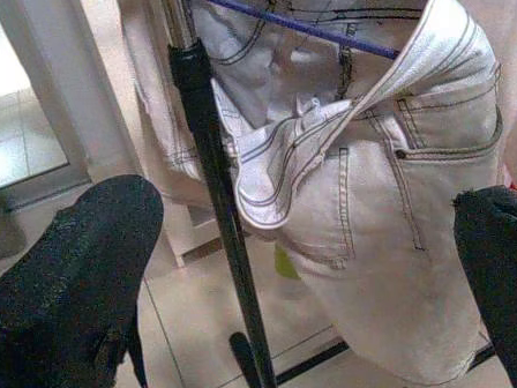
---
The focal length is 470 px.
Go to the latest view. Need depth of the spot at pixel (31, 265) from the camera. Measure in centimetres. The distance between the camera and the spot at pixel (31, 265) comes out to 6.8 cm.
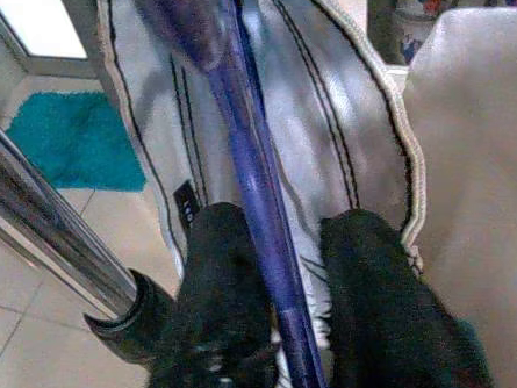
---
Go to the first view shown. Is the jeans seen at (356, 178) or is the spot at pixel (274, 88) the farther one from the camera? Of the jeans seen at (356, 178) and the spot at pixel (274, 88), the more distant from the viewpoint is the spot at pixel (274, 88).
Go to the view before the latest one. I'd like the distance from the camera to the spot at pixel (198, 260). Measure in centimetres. The picture puts the spot at pixel (198, 260) at a depth of 108.7 cm.
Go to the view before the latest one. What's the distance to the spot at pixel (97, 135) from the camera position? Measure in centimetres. Measured from the camera, the spot at pixel (97, 135) is 114.2 cm away.
